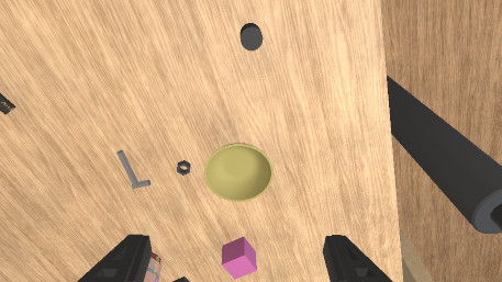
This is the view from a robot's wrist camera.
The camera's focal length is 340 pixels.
The distance between the lens and the block at (238, 258) is 48.4cm.
To be in line with the cap at (251, 36), the fingertips should slide 1.0cm right.
The bowl at (238, 172) is located 33.0cm from the end effector's fingertips.
The side of the gripper that the nut at (183, 170) is on is the left.
